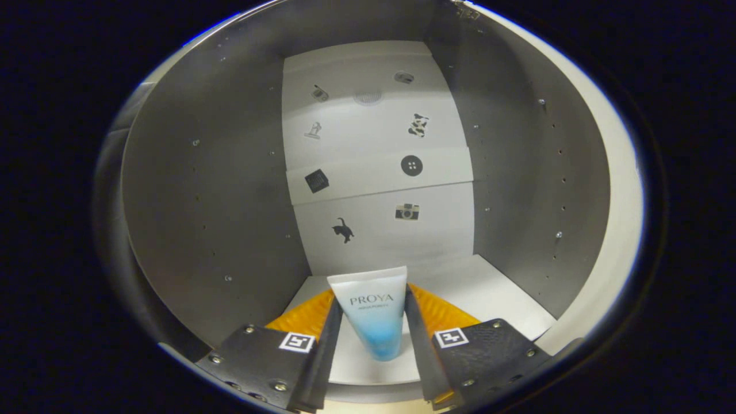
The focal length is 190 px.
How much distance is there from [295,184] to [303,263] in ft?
0.592

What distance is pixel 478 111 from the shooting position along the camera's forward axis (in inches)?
9.01

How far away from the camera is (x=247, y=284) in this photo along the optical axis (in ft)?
0.583

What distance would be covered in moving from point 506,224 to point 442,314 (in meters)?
0.222

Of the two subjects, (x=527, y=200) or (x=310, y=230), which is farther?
(x=310, y=230)

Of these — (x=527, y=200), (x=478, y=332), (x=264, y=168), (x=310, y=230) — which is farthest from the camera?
(x=310, y=230)

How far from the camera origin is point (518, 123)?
0.150 m

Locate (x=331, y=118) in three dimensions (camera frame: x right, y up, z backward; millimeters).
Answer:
(-80, 211, -310)

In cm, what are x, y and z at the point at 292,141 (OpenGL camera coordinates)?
(-15.8, 16.3, -32.0)

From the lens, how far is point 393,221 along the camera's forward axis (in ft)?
1.135

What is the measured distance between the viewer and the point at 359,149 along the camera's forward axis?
0.321m

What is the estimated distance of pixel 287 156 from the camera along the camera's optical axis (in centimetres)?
32.6

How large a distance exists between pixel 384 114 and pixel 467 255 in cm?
36.3

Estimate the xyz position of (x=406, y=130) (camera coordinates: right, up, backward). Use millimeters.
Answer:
(62, 176, -311)

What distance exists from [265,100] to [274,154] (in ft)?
0.413

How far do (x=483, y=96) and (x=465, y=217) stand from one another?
0.258 meters

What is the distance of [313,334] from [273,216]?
249 millimetres

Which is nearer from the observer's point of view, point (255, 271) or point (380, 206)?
point (255, 271)

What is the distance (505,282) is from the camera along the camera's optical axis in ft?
0.733

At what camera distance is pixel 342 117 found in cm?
31.0

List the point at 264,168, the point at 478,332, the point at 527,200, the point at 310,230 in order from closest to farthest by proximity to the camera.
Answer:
the point at 478,332 < the point at 527,200 < the point at 264,168 < the point at 310,230

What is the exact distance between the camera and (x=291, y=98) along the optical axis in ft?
0.977

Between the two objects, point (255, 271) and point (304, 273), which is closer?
point (255, 271)
